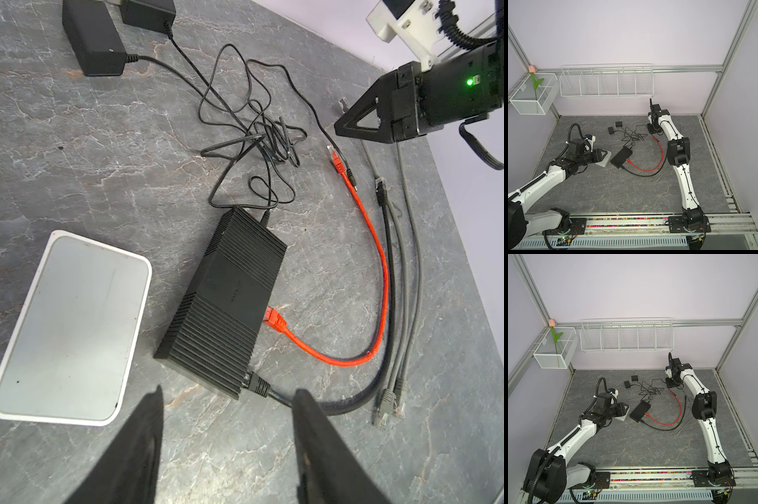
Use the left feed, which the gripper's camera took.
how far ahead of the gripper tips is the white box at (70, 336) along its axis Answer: 75 mm forward.
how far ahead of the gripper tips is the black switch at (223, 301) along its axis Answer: 128 mm forward.
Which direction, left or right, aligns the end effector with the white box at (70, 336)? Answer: From what I can see, left.
